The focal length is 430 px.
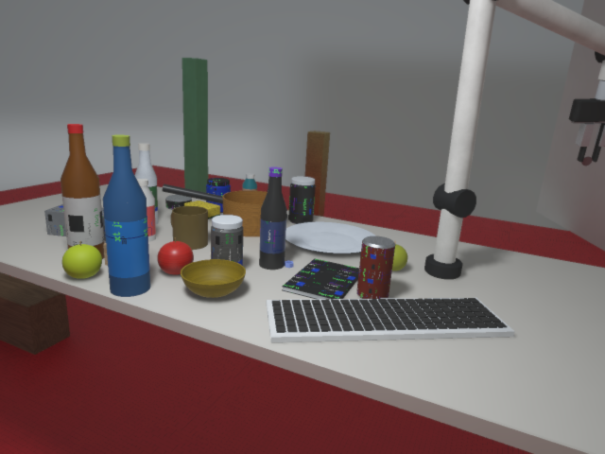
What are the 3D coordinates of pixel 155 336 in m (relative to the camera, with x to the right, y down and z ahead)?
(-0.782, 0.581, 2.305)

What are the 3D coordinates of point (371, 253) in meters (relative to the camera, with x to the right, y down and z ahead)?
(0.135, 0.051, 0.843)

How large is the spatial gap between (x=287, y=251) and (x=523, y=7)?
0.744 metres

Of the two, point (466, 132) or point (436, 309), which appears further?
point (466, 132)

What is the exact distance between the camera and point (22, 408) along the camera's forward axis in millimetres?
1751

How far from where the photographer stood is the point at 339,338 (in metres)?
0.725

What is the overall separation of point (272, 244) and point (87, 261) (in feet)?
1.253

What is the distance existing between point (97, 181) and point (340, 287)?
0.578 meters

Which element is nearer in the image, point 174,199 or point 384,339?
point 384,339

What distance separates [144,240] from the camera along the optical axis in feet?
2.710

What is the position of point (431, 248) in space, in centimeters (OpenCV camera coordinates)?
(36.1, 6.0, 121.3)

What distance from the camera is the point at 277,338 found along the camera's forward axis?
709 mm

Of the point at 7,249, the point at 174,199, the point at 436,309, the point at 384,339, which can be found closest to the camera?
the point at 384,339

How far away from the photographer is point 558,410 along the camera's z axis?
0.595 m

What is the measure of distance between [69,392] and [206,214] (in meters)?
1.298

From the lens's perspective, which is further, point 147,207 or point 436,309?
point 147,207

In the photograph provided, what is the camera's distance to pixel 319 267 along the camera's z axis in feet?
3.302

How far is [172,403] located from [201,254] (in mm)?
1065

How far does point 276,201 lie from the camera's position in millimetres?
961

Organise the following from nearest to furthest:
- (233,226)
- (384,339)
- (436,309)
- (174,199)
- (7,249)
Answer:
(384,339)
(436,309)
(233,226)
(7,249)
(174,199)

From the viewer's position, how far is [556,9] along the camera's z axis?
2.952ft

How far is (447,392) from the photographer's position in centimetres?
61.9

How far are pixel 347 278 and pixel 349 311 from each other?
6.49 inches
